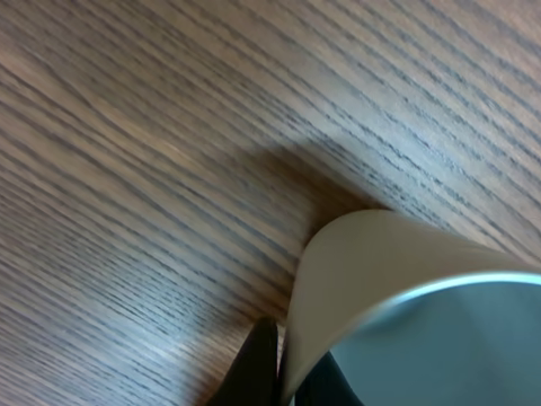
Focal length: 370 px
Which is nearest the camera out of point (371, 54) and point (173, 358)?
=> Point (371, 54)
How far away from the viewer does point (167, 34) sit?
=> 127 mm
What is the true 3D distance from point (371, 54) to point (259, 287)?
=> 98 mm
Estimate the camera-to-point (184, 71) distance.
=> 130 mm
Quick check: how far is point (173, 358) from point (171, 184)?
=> 75 mm
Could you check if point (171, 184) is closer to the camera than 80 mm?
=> No
